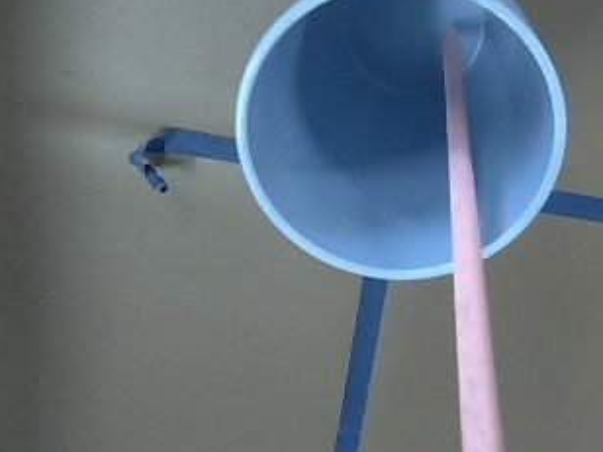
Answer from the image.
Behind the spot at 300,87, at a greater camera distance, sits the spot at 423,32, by 0.04 m.
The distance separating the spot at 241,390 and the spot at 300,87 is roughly 0.17 m.
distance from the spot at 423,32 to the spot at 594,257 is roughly 0.11 m
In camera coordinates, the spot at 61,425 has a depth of 0.41 m.
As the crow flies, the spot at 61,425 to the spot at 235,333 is 0.09 m.
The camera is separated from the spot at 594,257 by 0.33 m.
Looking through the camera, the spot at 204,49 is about 0.32 m away.
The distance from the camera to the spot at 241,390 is 0.38 m.
